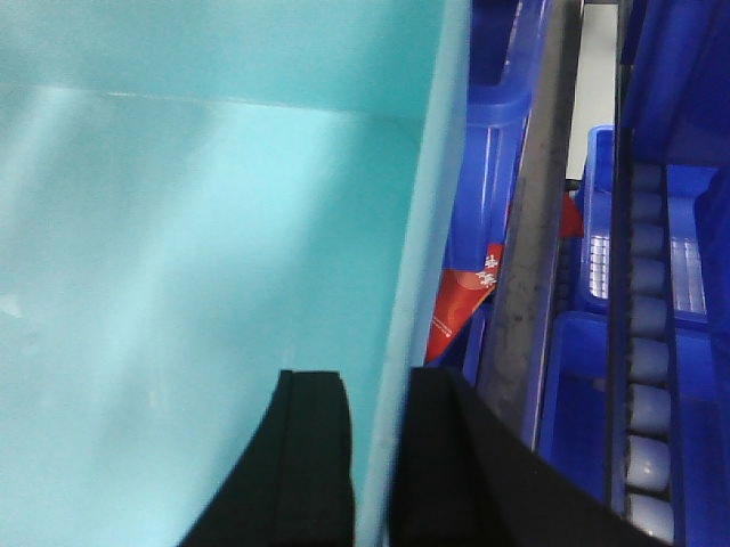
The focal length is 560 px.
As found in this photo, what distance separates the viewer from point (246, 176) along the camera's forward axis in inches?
8.82

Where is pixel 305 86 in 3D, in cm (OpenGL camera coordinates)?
(-2.3, 6.7, -22.4)

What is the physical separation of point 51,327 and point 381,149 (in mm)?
145

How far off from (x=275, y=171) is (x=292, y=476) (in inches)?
6.30

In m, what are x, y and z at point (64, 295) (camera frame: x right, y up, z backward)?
(-0.115, -0.016, -0.218)

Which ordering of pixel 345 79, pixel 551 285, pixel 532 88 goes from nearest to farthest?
pixel 345 79
pixel 532 88
pixel 551 285

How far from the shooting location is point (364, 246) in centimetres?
21.6

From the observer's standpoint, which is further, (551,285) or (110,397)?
(551,285)

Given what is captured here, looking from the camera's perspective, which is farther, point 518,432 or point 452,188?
point 518,432

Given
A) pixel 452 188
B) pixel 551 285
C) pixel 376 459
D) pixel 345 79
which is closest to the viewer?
pixel 376 459

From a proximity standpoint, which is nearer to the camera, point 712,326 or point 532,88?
point 532,88

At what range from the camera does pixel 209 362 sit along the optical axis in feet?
0.711

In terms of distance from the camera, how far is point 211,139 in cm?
22.9

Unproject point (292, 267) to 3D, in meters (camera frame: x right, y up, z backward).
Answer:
(-0.028, -0.005, -0.217)

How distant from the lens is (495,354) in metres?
0.367

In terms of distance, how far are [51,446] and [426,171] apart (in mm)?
176

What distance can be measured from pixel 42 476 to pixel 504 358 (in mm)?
262

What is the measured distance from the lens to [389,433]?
9.4 cm

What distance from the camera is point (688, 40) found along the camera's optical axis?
408mm

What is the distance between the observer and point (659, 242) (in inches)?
17.59

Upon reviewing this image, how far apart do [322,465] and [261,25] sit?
0.574 feet

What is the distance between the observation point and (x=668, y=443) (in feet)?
1.151
